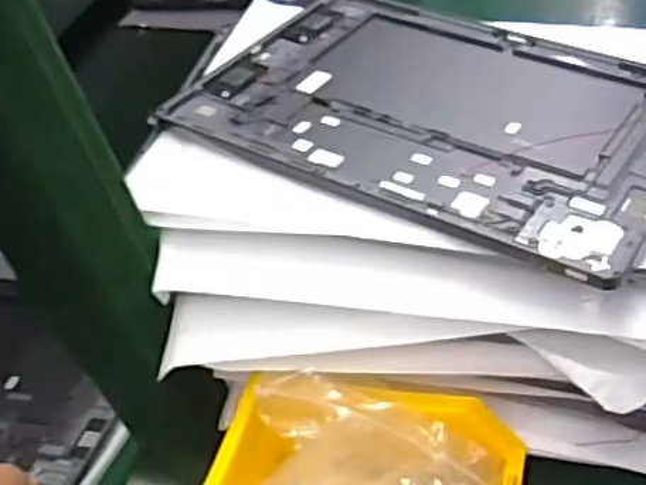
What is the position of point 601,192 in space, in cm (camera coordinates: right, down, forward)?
(12.8, -2.3, 35.1)

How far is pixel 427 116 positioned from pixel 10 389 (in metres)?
0.327

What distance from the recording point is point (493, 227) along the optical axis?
34.1cm

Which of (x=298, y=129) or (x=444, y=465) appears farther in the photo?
(x=298, y=129)

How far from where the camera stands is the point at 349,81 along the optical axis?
17.63 inches

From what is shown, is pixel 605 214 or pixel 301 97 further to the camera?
pixel 301 97

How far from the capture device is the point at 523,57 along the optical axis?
445 millimetres

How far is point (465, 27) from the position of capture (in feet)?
1.549

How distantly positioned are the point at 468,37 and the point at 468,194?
14.5 cm

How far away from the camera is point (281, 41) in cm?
48.3

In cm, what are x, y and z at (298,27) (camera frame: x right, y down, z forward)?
(-1.2, -12.9, 49.4)

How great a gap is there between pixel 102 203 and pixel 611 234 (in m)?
0.215

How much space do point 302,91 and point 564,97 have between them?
0.141m

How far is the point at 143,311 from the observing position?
1.248 feet

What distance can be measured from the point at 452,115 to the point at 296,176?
9.1 cm

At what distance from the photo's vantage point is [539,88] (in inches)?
16.60

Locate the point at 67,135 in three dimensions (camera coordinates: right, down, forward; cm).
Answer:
(-9.6, -4.1, 33.0)

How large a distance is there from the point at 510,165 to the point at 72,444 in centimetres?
31.1

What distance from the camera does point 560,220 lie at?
341 mm

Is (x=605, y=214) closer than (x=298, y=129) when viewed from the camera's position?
Yes

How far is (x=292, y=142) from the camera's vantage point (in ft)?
1.346
